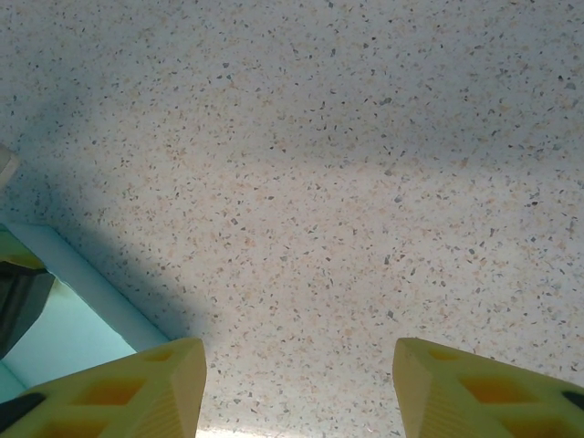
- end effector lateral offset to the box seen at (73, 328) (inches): left: 5.7
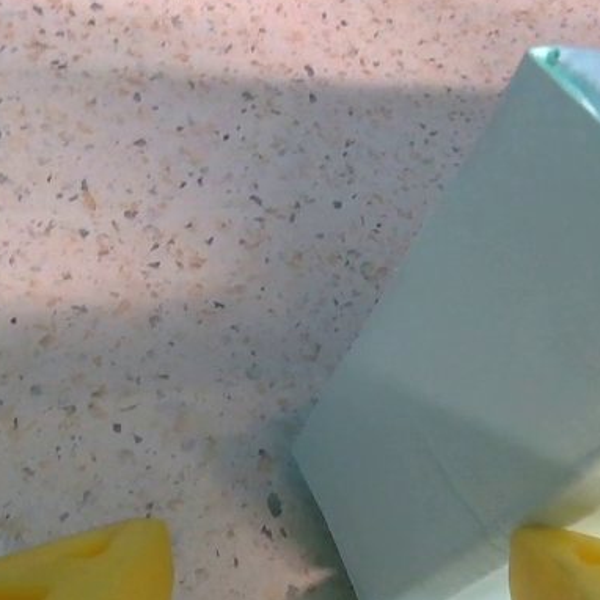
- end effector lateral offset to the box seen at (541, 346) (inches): right: 1.0
